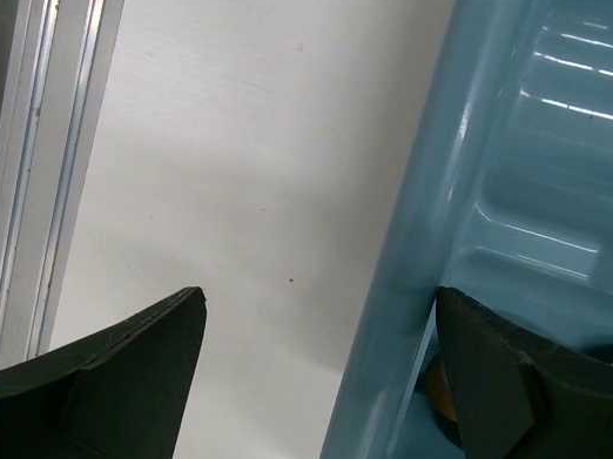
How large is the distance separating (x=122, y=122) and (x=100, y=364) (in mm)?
207

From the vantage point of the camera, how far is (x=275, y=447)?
25.9cm

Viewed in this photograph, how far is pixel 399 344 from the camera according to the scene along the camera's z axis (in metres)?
0.152

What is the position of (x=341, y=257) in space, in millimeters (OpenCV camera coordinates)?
(18, 15, 239)

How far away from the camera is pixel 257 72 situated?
0.791 feet

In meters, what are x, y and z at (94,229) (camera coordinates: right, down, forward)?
(-0.123, 0.000, 0.275)

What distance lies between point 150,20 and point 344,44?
107mm

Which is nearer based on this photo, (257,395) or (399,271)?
(399,271)

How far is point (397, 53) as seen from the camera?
0.223m

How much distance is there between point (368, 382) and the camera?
154mm

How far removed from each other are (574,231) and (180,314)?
17.2cm

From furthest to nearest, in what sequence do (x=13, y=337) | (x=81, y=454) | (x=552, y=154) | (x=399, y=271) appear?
(x=13, y=337)
(x=552, y=154)
(x=399, y=271)
(x=81, y=454)

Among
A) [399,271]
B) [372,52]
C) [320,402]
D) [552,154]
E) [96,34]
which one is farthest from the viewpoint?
[96,34]

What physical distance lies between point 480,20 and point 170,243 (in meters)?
0.193

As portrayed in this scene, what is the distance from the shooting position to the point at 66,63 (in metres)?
0.286

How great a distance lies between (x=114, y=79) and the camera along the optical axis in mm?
263

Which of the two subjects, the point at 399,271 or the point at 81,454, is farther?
the point at 399,271

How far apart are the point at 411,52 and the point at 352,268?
11.0 centimetres

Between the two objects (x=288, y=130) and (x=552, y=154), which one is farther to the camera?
(x=288, y=130)

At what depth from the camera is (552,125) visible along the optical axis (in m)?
0.199

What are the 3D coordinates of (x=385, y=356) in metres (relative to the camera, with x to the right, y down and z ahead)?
(0.027, 0.043, 0.152)

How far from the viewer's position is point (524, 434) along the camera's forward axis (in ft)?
0.250

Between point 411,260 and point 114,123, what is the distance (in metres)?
0.198
